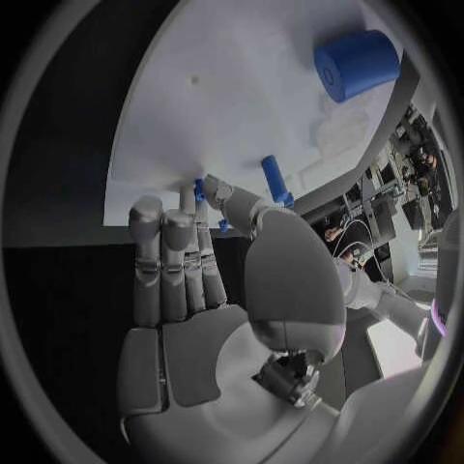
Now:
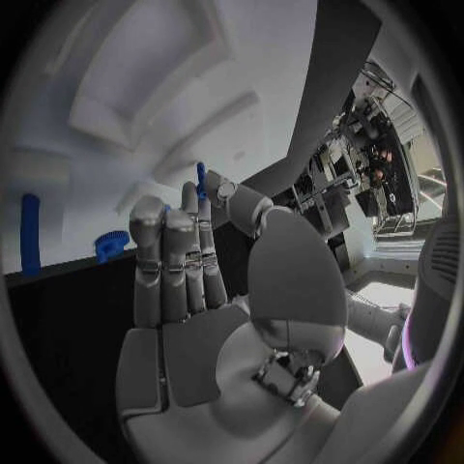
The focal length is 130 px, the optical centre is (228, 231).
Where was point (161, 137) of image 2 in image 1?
[318, 155]
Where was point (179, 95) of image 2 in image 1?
[335, 141]
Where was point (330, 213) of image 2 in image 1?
[378, 221]
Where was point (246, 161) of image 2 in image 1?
[335, 172]
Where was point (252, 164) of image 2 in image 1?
[336, 173]
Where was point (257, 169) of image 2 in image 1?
[336, 177]
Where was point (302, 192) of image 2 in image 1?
[350, 200]
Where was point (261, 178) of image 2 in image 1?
[333, 183]
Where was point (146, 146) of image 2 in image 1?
[311, 157]
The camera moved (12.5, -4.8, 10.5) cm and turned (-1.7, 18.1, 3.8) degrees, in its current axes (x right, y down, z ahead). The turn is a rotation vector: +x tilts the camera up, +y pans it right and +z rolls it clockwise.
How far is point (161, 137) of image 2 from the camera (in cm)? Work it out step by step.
Same point in image 1: (318, 155)
Lens distortion: too large to triangulate
Estimated depth ≈ 8.0 cm
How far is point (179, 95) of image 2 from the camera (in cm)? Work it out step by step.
Same point in image 1: (335, 141)
Lens distortion: too large to triangulate
Estimated depth ≈ 5.8 cm
